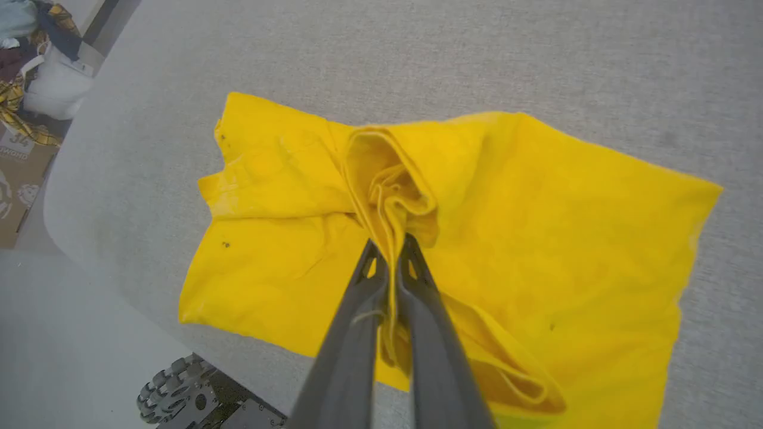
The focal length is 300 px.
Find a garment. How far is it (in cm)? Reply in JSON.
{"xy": [566, 238], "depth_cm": 15.4}
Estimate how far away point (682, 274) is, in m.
0.143
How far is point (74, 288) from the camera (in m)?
1.033
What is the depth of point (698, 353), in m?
0.137
